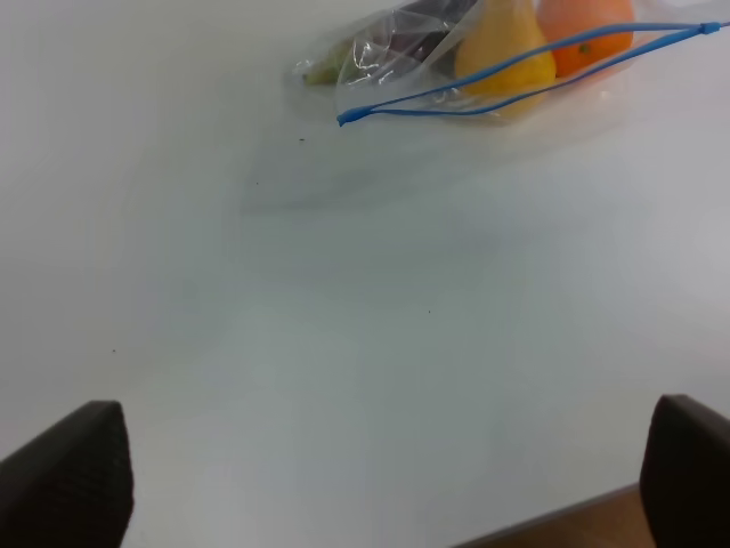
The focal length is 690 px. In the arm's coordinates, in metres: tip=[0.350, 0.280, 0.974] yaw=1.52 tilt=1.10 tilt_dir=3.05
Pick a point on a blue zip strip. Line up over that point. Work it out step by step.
Blue zip strip: pixel (368, 111)
Where the gripper would land: below the picture
Gap right in the picture ≈ 0.014 m
Gap up in the picture ≈ 0.362 m
Picture right, in the arm's axes = (cos(yaw), sin(yaw)) = (cos(1.52), sin(1.52)) = (0.051, 0.999)
Picture up, in the arm's axes = (-sin(yaw), cos(yaw)) = (-0.999, 0.051)
Move = gap right × picture right + gap up × picture up = 0.014 × (0.051, 0.999) + 0.362 × (-0.999, 0.051) = (-0.361, 0.032) m
Goal = tip + move = (0.350, 0.280) + (-0.361, 0.032) = (-0.011, 0.312) m
Distance to move = √((-0.361)² + 0.032²) = 0.362 m
Lined up before moving (within 0.02 m)? 0.362 ≥ 0.02, so no
